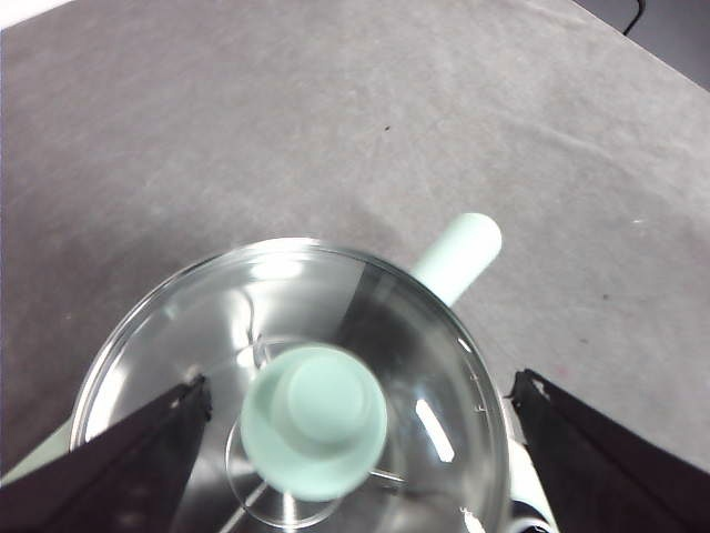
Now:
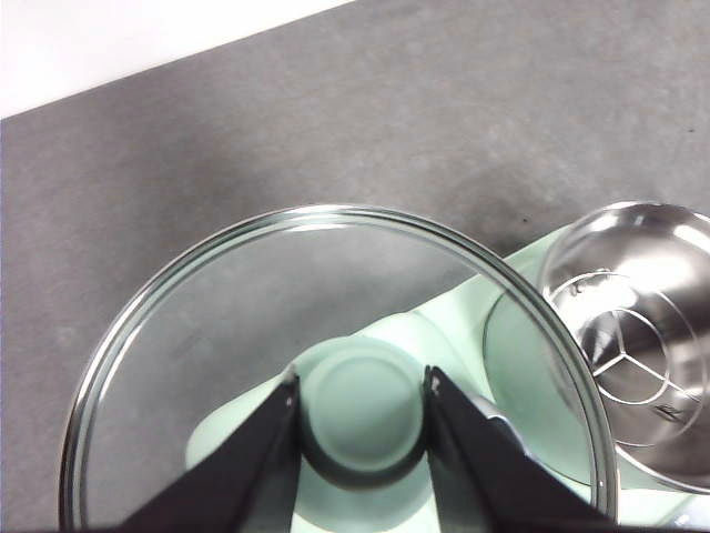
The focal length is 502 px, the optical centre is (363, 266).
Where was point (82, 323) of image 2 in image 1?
out of view
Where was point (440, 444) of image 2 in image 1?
on the gripper
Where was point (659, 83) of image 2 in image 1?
[345, 85]
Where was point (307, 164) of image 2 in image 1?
out of view
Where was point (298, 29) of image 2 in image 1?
out of view
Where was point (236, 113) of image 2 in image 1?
out of view
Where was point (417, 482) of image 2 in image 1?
moved
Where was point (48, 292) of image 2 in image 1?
out of view
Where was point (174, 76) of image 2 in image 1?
out of view
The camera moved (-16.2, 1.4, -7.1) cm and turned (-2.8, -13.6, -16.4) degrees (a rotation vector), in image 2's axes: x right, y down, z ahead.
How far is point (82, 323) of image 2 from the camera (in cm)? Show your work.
In image 1: out of view, so can't triangulate
Depth ≈ 37.3 cm
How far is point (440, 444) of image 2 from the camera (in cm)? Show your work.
In image 1: it moves with the camera, so can't triangulate
Depth ≈ 10.0 cm
